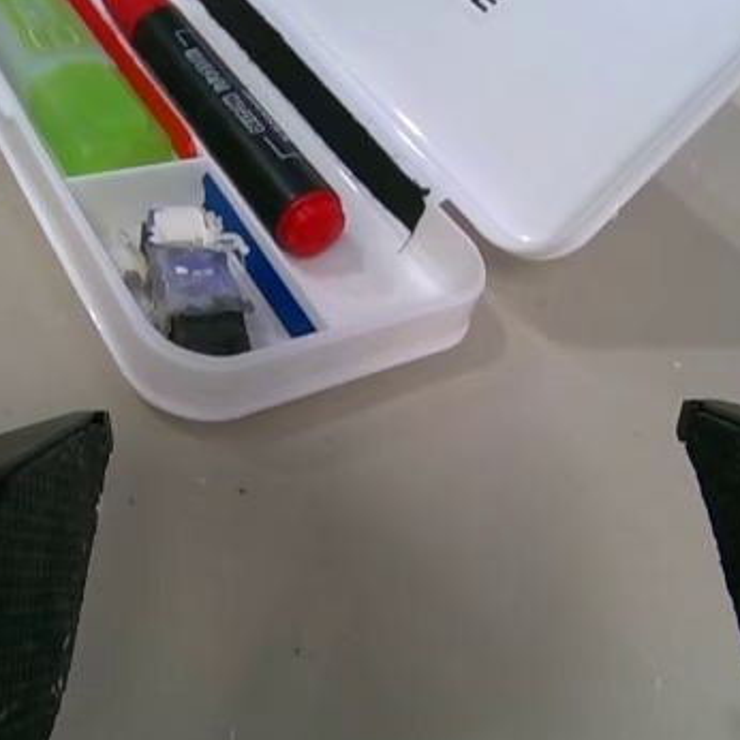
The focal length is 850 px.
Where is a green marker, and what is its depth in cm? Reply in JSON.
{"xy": [82, 105], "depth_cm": 21.3}
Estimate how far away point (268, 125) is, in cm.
22.2
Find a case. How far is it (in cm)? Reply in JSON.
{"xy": [563, 45], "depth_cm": 22.7}
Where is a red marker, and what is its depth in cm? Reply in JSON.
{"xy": [291, 199], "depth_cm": 20.6}
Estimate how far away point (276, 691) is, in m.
0.13
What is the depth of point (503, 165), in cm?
23.2
